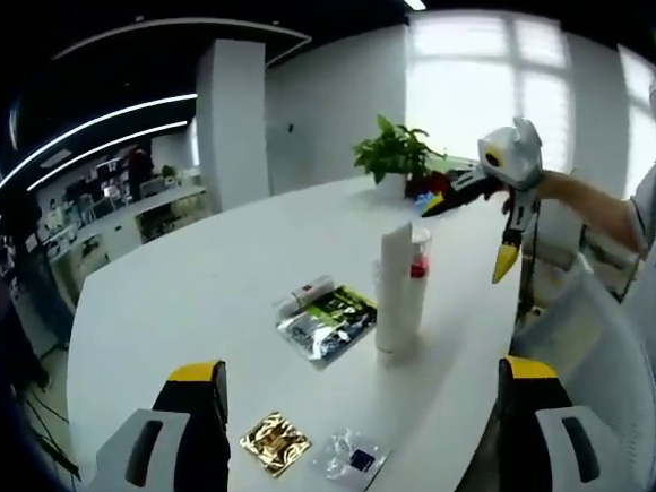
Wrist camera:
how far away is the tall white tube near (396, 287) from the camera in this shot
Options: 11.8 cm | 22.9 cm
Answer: 22.9 cm
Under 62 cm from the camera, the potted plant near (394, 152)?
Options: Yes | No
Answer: No
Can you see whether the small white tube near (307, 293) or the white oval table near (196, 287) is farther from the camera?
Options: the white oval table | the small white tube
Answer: the white oval table
